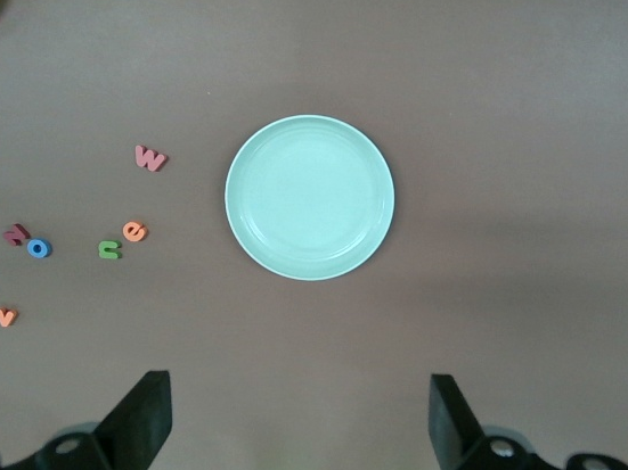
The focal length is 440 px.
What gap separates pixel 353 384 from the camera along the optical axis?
610mm

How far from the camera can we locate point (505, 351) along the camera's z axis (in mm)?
583

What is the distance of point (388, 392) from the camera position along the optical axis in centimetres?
61.0

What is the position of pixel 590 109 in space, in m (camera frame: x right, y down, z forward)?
(0.325, -0.147, 0.495)

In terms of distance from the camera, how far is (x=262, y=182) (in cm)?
53.3

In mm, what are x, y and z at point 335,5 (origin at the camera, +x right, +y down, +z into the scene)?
(24, -257, 482)

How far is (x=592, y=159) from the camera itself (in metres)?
0.510

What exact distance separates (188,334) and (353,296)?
0.229 meters

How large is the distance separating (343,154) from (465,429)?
43.0 cm

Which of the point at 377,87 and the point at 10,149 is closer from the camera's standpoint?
the point at 377,87

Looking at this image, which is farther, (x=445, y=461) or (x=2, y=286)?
(x=2, y=286)

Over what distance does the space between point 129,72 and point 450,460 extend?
532mm

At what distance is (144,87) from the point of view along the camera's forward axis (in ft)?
1.703

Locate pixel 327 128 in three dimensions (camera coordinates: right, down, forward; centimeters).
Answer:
(1.6, -12.4, 50.5)

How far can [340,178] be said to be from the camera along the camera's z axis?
1.730ft

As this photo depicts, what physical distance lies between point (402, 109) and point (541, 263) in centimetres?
26.4

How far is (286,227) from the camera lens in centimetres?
54.9

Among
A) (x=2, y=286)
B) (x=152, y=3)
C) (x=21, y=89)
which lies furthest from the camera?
(x=2, y=286)

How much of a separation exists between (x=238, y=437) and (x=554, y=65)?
0.639m

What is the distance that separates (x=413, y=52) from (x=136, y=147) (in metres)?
0.346

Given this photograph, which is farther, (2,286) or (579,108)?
(2,286)

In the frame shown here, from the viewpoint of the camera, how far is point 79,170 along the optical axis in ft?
1.808

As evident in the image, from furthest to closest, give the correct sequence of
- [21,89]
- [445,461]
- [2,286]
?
[2,286] > [21,89] > [445,461]
